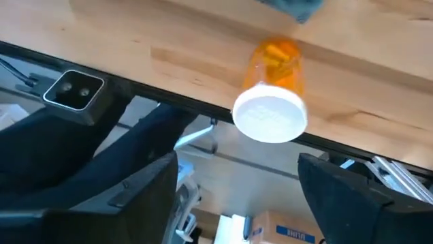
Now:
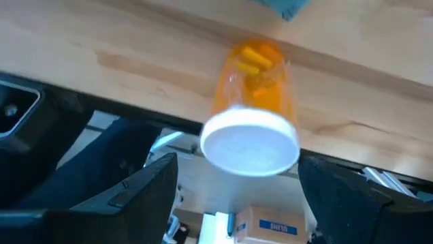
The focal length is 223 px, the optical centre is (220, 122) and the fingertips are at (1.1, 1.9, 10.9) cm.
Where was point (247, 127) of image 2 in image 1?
[268, 99]
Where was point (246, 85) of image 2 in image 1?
[268, 72]
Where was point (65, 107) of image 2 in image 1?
[119, 92]
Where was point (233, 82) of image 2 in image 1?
[258, 68]
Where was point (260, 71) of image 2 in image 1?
[280, 63]
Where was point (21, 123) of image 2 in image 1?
[92, 101]
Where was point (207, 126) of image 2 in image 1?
[238, 100]
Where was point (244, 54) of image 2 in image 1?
[267, 49]
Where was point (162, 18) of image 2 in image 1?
[204, 21]
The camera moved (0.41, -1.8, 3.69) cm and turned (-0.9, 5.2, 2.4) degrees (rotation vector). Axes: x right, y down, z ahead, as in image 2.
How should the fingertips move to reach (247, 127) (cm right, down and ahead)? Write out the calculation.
Match in image 1: (268, 99)
Lens distortion: small
With the camera's turn undone = (268, 99) rotated by (0.9, -5.2, -2.4) degrees = (246, 94)
Disparity in y = 94 − 127 = -33 px
Pixels from centre = 94 − 122 = -28 px
Depth = (focal length × move down − pixels from centre × move ahead) ÷ disparity = (223 × (-1.8) − (-28) × 3.69) ÷ (-33) = (-401.4 − (-103.32)) ÷ (-33) = -298.08 ÷ (-33) = 9.0 cm
Right of the camera = (x − centre x) × depth ÷ focal length = (247 − 220) × 9.0 ÷ 223 = 1.1 cm
Down from the camera = (y − centre y) × depth ÷ focal length = (127 − 122) × 9.0 ÷ 223 = 0.2 cm
From the fingertips = (right, down, depth) − fingertips = (1.1, 0.2, 9.0) − (1.1, 1.9, 10.9) = (0.0, -1.7, -1.9) cm
Would closing now pinch that exact spot? no
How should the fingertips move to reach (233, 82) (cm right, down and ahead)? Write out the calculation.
Match in image 1: (258, 68)
Lens distortion: small, but there's too little parallax to triangulate reliably
Estimated depth ≈ 11.1 cm
Right of the camera = (x − centre x) × depth ÷ focal length = (233 − 220) × 11.1 ÷ 223 = 0.6 cm
Down from the camera = (y − centre y) × depth ÷ focal length = (82 − 122) × 11.1 ÷ 223 = -2.0 cm
From the fingertips = (right, down, depth) − fingertips = (0.6, -2.0, 11.1) − (1.1, 1.9, 10.9) = (-0.5, -3.9, 0.2) cm
Would closing now pinch that exact spot? no
